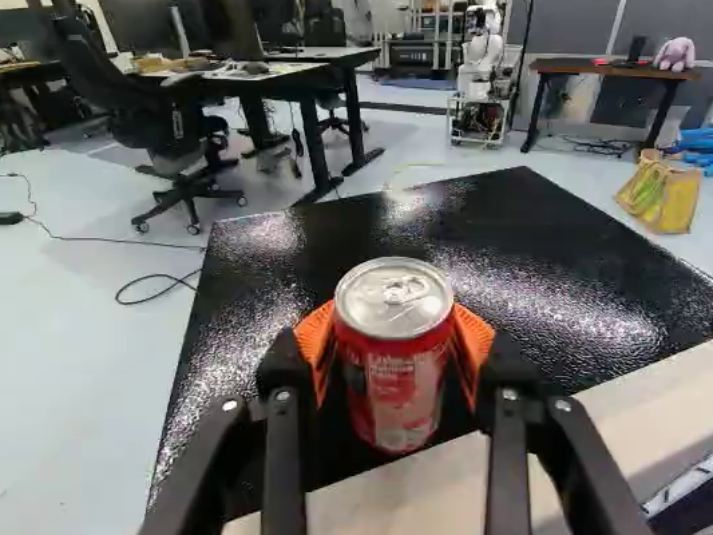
Input: What's the distance to the spot at (504,107) from the camera position in cm? Number only.
Output: 250.7
Input: The yellow bag at (665,195): less than 300cm from camera?
Output: Yes
Input: As seen in the photo, which lies farther from the camera: the spot at (640,40) or the spot at (312,351)?
Output: spot at (640,40)
Input: The spot at (212,293) is it farther from camera than the red drink can at (395,387)?
Output: Yes
Input: Can you estimate how far the red drink can at (395,387) is from the yellow bag at (665,195) in cm? Number only.
Output: 215.2
Input: Give me the range from the camera to the spot at (467,455). Report lengths in cm. Number only.
Output: 18.1
Input: So how far away from us is the spot at (341,399) in this picture in cm? Number only.
Output: 22.4
